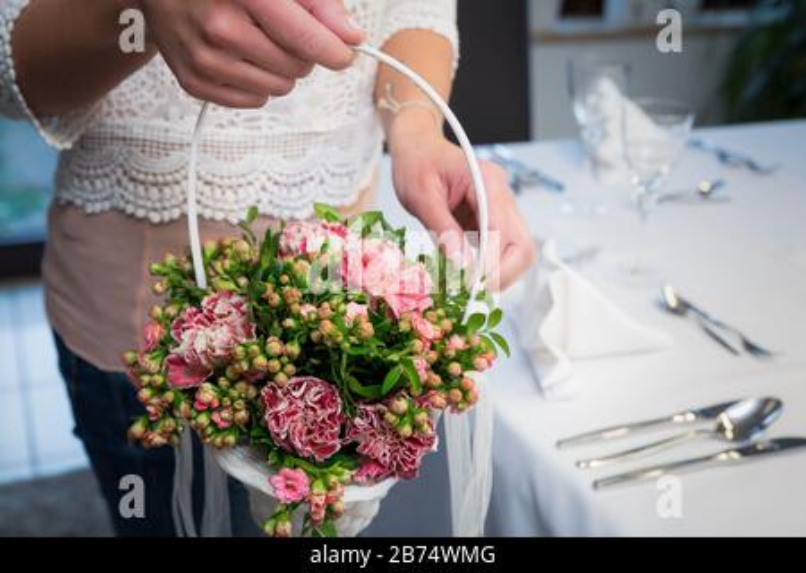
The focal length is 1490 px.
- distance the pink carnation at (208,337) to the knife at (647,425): 40 cm
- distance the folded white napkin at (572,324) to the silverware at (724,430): 18 cm
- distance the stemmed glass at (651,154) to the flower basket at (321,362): 66 cm
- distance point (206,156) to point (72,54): 19 cm
